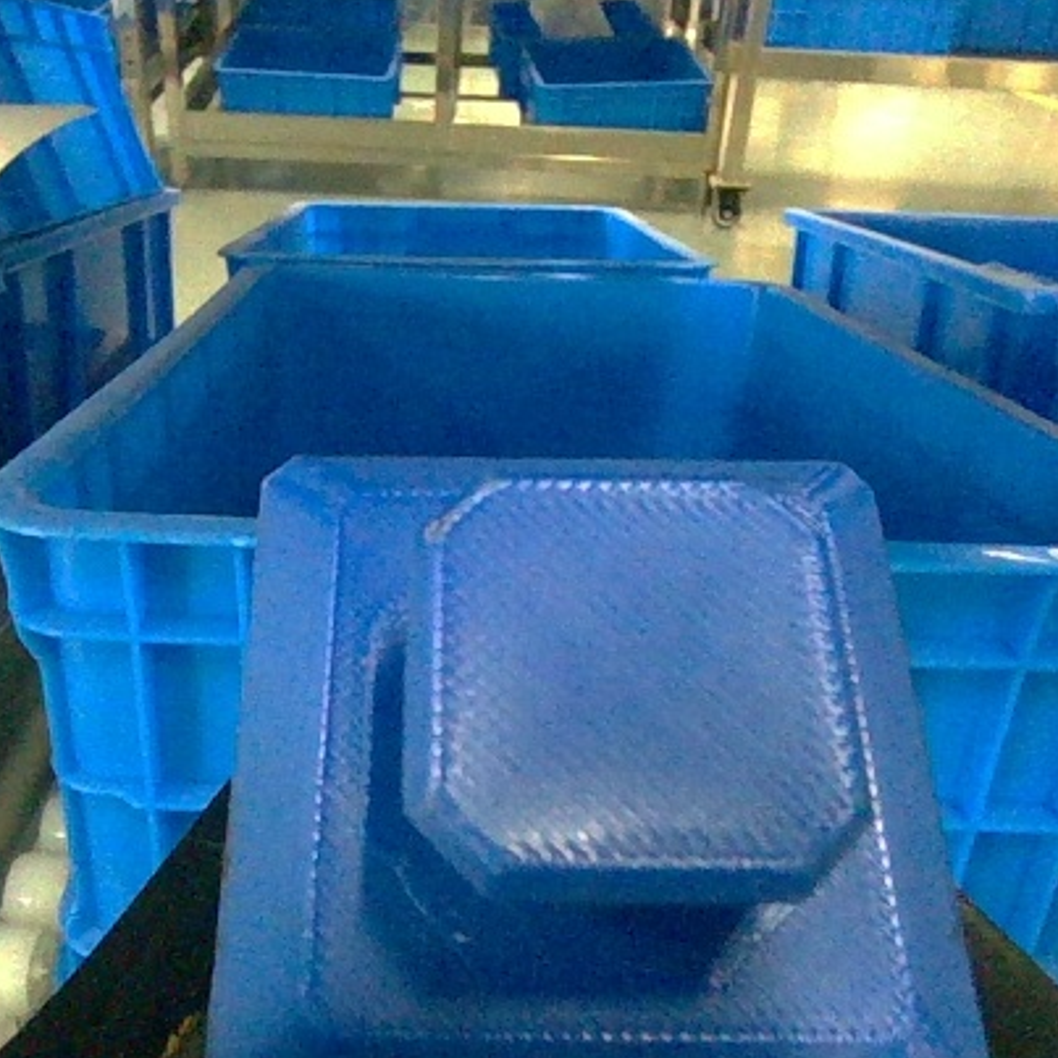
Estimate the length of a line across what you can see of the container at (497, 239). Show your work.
Physical size ≈ 32.5 cm
Opposite edges: (242, 238), (673, 240)
Apparent size = √((673 − 242)² + (240 − 238)²) = 431 px
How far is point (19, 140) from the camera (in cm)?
57.2
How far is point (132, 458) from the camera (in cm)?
34.2
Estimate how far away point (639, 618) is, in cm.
6.3
